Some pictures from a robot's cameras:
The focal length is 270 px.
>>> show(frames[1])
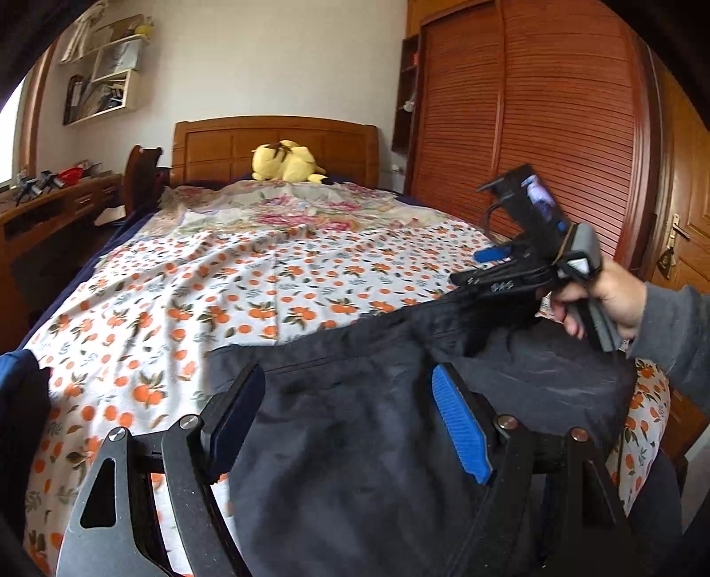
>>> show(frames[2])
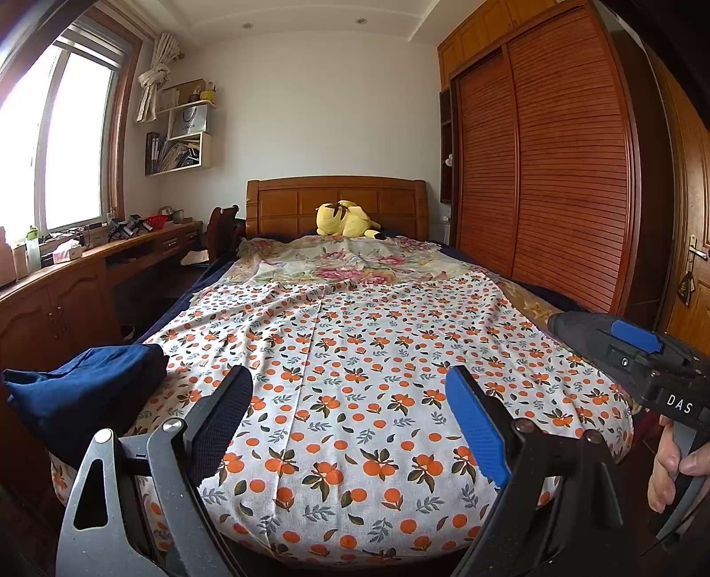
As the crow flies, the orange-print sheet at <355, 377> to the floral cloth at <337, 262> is 0.99m.
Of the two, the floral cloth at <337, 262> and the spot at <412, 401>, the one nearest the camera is the spot at <412, 401>.
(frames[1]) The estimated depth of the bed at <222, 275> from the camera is 0.49m.
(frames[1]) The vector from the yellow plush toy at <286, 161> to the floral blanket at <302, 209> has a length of 0.55m.
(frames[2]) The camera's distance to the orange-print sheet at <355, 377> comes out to 0.53m.
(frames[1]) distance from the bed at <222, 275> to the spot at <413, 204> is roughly 1.16m
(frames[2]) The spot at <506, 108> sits 1.01m from the camera.
